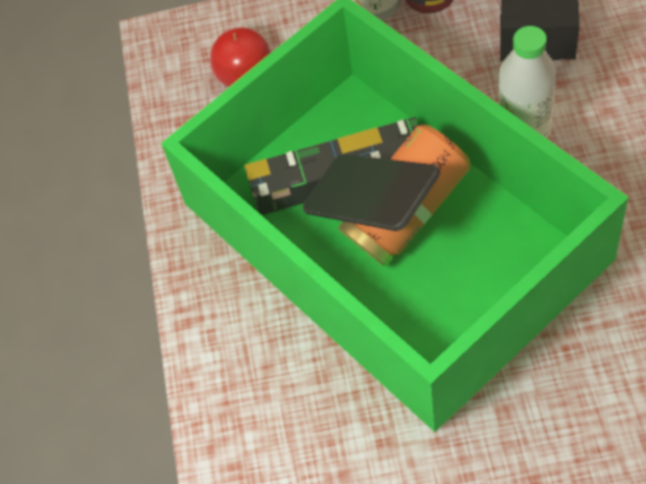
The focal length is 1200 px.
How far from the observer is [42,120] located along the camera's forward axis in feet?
7.846

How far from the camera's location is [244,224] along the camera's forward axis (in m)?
1.182

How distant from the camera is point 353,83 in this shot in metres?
1.376

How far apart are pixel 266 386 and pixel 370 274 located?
161 mm

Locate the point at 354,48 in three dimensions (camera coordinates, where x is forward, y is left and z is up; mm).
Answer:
(1330, -35, 214)

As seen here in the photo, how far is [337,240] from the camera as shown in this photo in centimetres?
127.5

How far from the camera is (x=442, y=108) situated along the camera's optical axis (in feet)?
4.155

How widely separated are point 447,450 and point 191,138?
0.405 meters

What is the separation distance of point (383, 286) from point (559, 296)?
179 millimetres

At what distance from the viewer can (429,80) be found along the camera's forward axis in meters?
1.246

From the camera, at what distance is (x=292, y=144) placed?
1.343 metres

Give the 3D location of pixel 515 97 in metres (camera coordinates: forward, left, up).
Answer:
(1.211, -0.191, 0.144)

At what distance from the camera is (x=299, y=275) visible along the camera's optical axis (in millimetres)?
1152

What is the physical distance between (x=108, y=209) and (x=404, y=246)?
3.785 ft

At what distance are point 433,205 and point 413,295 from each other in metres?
0.094

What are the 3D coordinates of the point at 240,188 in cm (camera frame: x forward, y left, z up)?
(132.1, 9.1, 5.9)

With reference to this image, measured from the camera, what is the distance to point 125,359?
2.103m

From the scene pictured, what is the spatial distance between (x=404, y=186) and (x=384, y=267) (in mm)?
122
